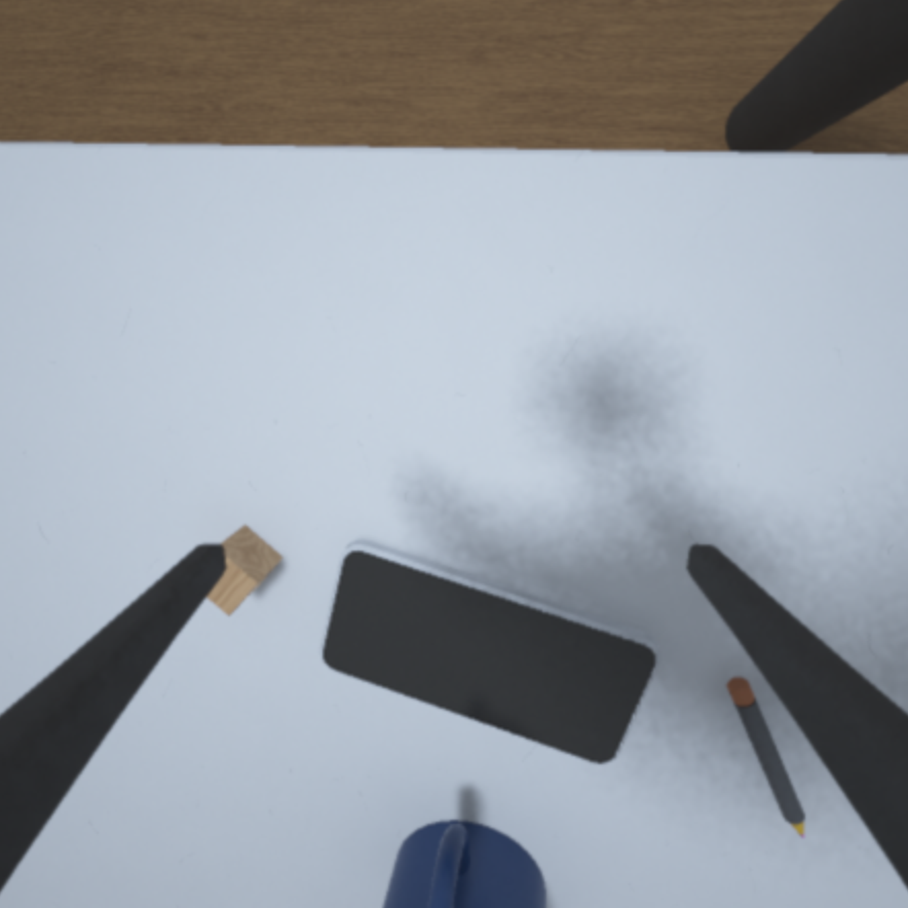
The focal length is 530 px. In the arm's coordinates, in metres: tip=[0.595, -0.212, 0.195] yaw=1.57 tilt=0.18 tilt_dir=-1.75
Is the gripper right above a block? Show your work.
Block: pixel (243, 568)
Going straight down, the gripper lands at: (509, 414)
Error right in the picture ≈ -0.112 m
Error up in the picture ≈ -0.070 m
Picture right, in the arm's axes = (cos(yaw), sin(yaw)) = (cos(1.57), sin(1.57)) = (0.001, 1.000)
Picture up, in the arm's axes = (-sin(yaw), cos(yaw)) = (-1.000, 0.001)
Move = error right × picture right + error up × picture up = -0.112 × (0.001, 1.000) + (-0.070) × (-1.000, 0.001) = (0.070, -0.112) m
New position = tip + move = (0.595, -0.212) + (0.070, -0.112) = (0.665, -0.324) m
Distance to move = √(0.070² + (-0.112)²) = 0.132 m
Lined up (within 0.02 m)? 0.132 ≥ 0.02, so no
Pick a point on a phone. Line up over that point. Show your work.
Phone: pixel (487, 652)
Going straight down, the gripper lands at: (509, 414)
Error right in the picture ≈ -0.006 m
Error up in the picture ≈ -0.109 m
Picture right, in the arm's axes = (cos(yaw), sin(yaw)) = (cos(1.57), sin(1.57)) = (0.001, 1.000)
Picture up, in the arm's axes = (-sin(yaw), cos(yaw)) = (-1.000, 0.001)
Move = error right × picture right + error up × picture up = -0.006 × (0.001, 1.000) + (-0.109) × (-1.000, 0.001) = (0.109, -0.006) m
New position = tip + move = (0.595, -0.212) + (0.109, -0.006) = (0.704, -0.218) m
Distance to move = √(0.109² + (-0.006)²) = 0.109 m
Already lined up (within 0.02 m)? 0.109 ≥ 0.02, so no
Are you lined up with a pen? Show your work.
Pen: pixel (767, 752)
Going straight down, the gripper lands at: (509, 414)
Error right in the picture ≈ 0.115 m
Error up in the picture ≈ -0.141 m
Picture right, in the arm's axes = (cos(yaw), sin(yaw)) = (cos(1.57), sin(1.57)) = (0.001, 1.000)
Picture up, in the arm's axes = (-sin(yaw), cos(yaw)) = (-1.000, 0.001)
Move = error right × picture right + error up × picture up = 0.115 × (0.001, 1.000) + (-0.141) × (-1.000, 0.001) = (0.141, 0.115) m
New position = tip + move = (0.595, -0.212) + (0.141, 0.115) = (0.736, -0.097) m
Distance to move = √(0.141² + 0.115²) = 0.182 m
Lined up (within 0.02 m)? 0.182 ≥ 0.02, so no
